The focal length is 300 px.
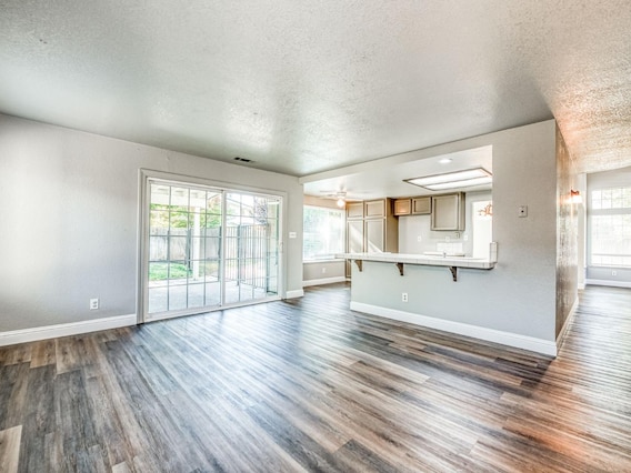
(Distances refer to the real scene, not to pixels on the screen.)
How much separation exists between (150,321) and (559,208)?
541 cm

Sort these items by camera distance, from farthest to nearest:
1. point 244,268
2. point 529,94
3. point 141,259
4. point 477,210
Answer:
point 477,210 → point 244,268 → point 141,259 → point 529,94

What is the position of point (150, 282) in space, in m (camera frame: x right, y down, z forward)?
(-2.38, 0.67, 4.37)

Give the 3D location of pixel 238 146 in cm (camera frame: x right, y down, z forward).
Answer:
(-107, -126, 420)

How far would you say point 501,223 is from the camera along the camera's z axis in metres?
3.45

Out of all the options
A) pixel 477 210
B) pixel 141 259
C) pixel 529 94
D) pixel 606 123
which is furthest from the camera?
pixel 477 210

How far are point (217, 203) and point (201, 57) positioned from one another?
307cm

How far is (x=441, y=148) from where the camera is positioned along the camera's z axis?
12.9ft

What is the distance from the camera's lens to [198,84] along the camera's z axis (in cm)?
256

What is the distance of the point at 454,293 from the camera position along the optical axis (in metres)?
3.83

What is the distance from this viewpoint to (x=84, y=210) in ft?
12.6

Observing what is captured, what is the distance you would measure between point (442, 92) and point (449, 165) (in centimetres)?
207

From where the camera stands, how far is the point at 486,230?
640cm

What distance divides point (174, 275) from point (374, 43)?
4087 millimetres

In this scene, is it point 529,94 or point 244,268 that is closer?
point 529,94

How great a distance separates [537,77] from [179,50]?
2.68 meters

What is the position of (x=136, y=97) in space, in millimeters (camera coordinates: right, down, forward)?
(-1673, -1302, 2825)

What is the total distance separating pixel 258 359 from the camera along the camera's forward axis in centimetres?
297

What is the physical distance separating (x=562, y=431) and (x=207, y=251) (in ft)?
15.1

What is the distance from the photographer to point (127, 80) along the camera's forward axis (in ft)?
8.26

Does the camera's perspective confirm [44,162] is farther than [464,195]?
No

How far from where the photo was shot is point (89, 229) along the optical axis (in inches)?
152

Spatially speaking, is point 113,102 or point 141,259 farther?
point 141,259
